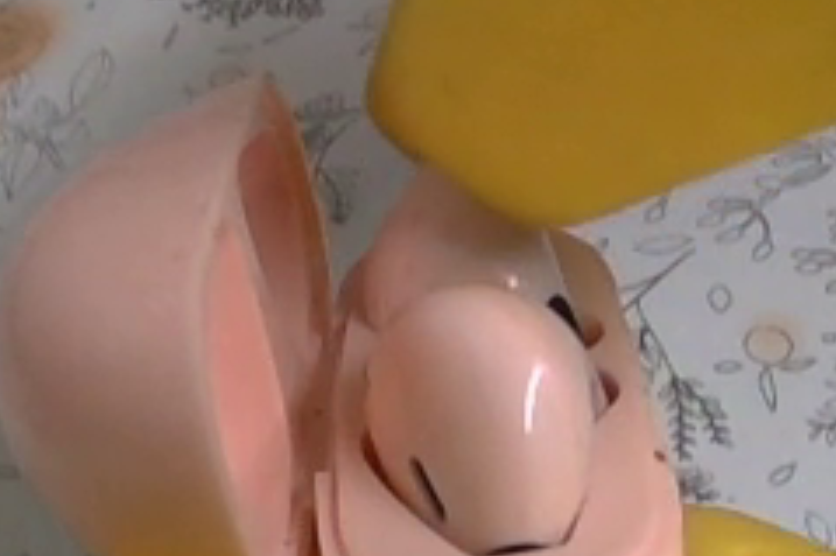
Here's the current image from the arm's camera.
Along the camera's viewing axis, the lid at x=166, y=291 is 7 centimeters out.
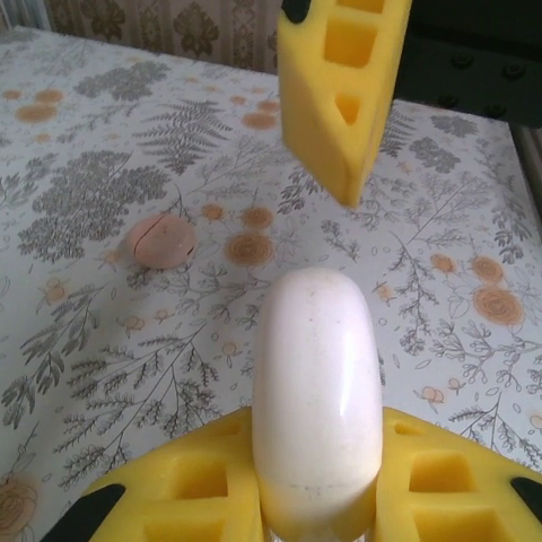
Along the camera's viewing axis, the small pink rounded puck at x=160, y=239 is 32 centimeters out.
